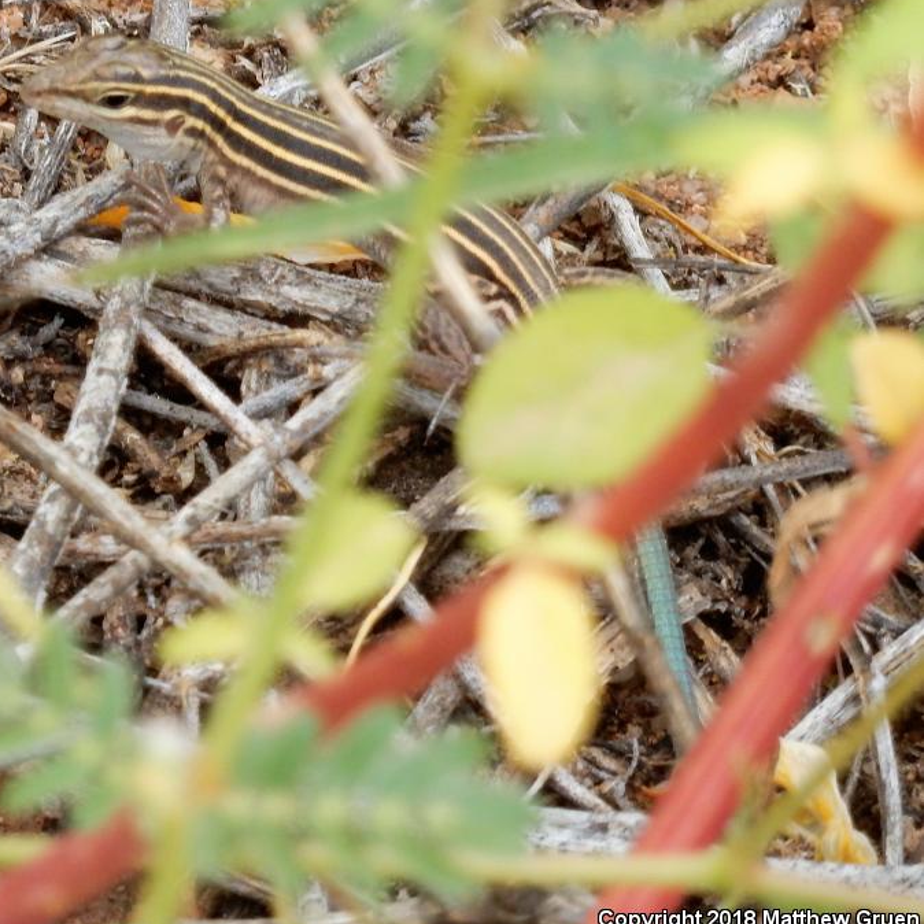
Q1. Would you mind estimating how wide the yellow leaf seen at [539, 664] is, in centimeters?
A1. About 1.3 centimeters, judging by the image.

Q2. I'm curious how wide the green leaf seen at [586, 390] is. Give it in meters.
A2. 0.022 meters

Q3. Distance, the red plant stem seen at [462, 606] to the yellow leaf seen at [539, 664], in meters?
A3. It comes to 0.013 meters.

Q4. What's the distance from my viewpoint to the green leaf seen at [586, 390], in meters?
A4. I'd say 0.293 meters.

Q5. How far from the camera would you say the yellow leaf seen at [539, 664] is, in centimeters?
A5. Roughly 28.7 centimeters.

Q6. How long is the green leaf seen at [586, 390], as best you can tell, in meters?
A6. Best guess, 0.034 meters.

